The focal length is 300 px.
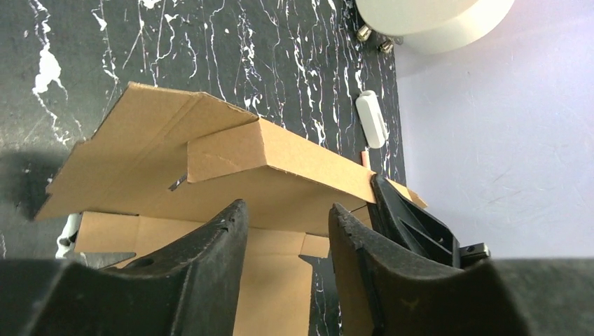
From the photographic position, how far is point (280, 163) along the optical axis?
0.500ft

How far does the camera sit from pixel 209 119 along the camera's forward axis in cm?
13.7

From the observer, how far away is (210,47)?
289 millimetres

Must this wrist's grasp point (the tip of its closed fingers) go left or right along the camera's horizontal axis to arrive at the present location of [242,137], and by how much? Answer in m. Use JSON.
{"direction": "left", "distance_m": 0.022}

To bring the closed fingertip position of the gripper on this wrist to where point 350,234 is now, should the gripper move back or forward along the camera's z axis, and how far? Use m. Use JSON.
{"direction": "back", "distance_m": 0.050}

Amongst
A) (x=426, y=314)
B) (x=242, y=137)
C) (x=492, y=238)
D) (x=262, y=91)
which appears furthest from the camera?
(x=492, y=238)

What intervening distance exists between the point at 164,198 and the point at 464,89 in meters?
0.73

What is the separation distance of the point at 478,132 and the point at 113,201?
747 millimetres

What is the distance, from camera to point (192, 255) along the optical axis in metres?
0.08

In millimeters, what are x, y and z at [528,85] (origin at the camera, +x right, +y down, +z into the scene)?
(499, -181, 630)

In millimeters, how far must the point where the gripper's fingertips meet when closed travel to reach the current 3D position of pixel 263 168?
22

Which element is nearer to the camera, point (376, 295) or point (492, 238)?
point (376, 295)

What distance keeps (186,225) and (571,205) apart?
0.75m

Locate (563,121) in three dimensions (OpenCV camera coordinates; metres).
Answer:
(0.548, -0.100, 0.603)

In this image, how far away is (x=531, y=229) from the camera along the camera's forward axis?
650mm

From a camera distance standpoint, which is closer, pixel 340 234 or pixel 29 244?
pixel 340 234

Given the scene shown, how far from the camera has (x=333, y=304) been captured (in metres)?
0.44

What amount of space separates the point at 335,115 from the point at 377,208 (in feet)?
0.91

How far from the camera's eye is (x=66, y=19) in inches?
7.65

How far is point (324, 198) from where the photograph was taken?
0.708ft

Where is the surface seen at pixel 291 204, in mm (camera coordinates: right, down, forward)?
(0, 25, 228)

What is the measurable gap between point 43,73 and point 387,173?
602mm

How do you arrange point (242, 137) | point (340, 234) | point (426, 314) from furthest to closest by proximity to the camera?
point (242, 137) > point (340, 234) > point (426, 314)

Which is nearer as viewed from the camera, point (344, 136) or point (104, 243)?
point (104, 243)

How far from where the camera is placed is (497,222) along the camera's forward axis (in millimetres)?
686

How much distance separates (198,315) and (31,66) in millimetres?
195

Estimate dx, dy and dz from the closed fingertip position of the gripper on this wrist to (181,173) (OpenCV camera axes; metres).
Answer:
(-0.062, -0.016, 0.027)
